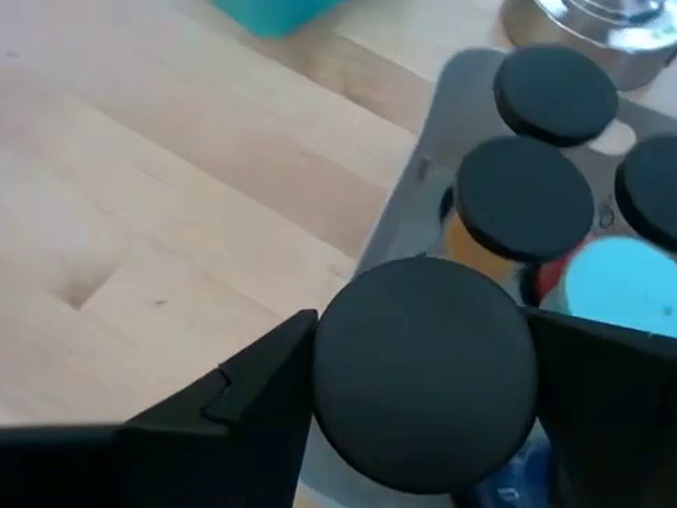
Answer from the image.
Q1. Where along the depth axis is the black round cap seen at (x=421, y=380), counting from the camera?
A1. about 8.7 centimeters

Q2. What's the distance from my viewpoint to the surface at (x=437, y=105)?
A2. about 21.0 centimeters

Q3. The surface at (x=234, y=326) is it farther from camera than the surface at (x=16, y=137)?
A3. no

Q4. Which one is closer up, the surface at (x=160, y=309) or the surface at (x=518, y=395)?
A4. the surface at (x=518, y=395)

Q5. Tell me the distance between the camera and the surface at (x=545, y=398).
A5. about 8.6 centimeters

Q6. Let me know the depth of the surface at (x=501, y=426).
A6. about 8.2 centimeters

